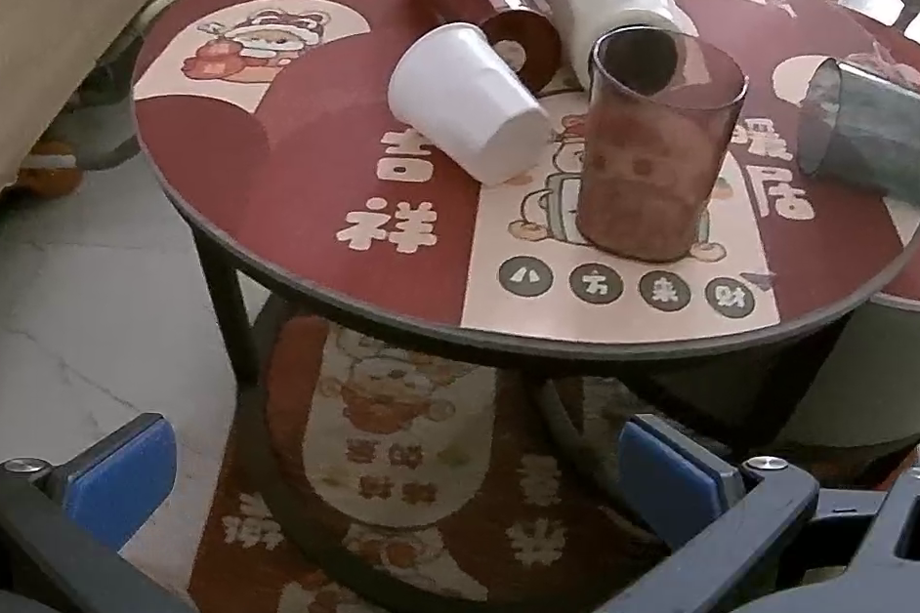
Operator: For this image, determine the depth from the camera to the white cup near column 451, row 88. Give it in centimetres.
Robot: 34 centimetres
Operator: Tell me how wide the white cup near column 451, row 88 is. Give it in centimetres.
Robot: 5 centimetres
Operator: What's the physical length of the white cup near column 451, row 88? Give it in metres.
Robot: 0.08 metres
